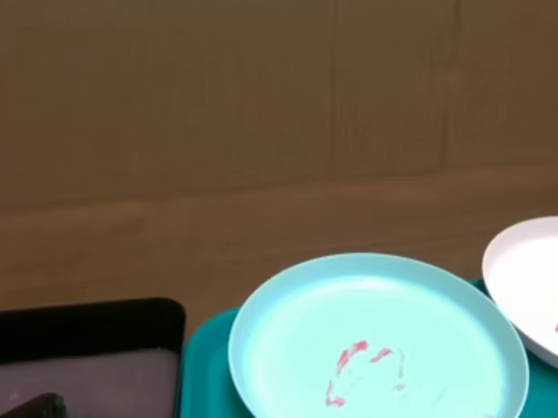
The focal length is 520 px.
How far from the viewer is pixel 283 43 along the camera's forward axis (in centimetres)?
57.8

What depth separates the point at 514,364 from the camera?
30.2 centimetres

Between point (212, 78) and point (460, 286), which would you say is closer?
point (460, 286)

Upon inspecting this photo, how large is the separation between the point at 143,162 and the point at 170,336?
0.30 m

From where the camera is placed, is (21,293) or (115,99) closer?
(21,293)

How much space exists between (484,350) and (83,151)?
47.3cm

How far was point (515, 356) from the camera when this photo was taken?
30.4 cm

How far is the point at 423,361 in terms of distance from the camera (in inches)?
12.70

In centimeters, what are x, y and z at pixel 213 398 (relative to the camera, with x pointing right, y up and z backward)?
(-4.0, -11.8, -31.8)

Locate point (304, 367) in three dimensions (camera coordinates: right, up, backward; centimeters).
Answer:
(1.7, -10.1, -32.3)

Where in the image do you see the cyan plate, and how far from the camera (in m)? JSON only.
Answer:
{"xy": [377, 359], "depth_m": 0.326}

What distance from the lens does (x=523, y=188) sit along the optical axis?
58.7 centimetres

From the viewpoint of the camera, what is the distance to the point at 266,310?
1.183 ft

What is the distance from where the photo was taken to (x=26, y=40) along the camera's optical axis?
55.1 centimetres

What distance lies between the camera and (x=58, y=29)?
551 millimetres

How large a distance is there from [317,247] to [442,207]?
0.518 ft

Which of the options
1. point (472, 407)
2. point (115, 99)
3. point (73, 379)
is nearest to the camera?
point (472, 407)

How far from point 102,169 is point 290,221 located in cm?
22.9
